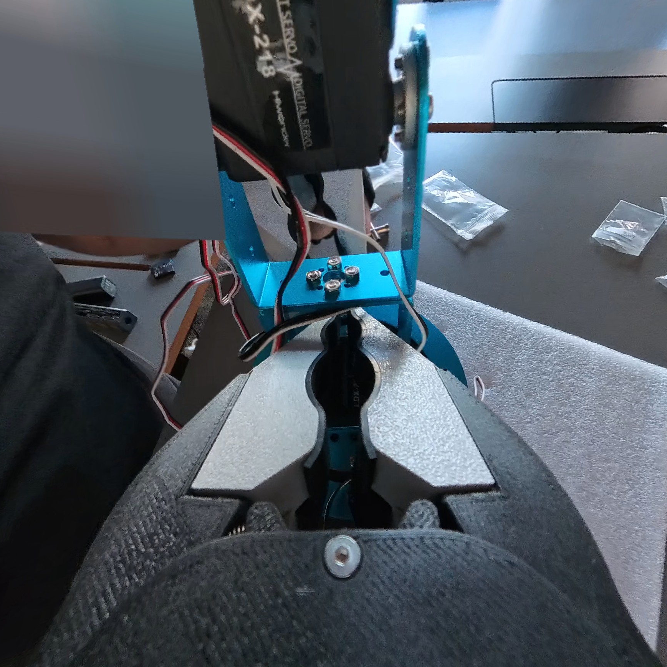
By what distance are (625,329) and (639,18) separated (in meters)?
1.76

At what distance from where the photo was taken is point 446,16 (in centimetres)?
133.8

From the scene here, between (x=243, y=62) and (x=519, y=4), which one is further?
(x=519, y=4)

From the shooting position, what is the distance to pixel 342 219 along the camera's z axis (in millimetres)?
159

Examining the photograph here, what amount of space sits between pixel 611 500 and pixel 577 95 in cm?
46.7

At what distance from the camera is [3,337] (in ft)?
0.62

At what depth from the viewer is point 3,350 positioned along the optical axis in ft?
0.61

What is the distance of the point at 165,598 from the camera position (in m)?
0.05

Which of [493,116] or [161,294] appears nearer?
[493,116]

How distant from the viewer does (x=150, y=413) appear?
27.6 cm

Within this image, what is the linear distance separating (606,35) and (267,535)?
73.04 inches

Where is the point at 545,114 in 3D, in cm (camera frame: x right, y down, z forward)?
(25.9, -26.6, 37.3)

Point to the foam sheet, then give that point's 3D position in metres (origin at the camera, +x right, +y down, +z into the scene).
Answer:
(557,391), at (0.167, 0.044, 0.221)

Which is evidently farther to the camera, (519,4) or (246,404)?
(519,4)

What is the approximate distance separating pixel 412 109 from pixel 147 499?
98mm

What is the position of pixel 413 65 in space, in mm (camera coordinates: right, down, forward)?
(17, -55, 64)

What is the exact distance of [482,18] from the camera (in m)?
1.29

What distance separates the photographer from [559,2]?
1277mm
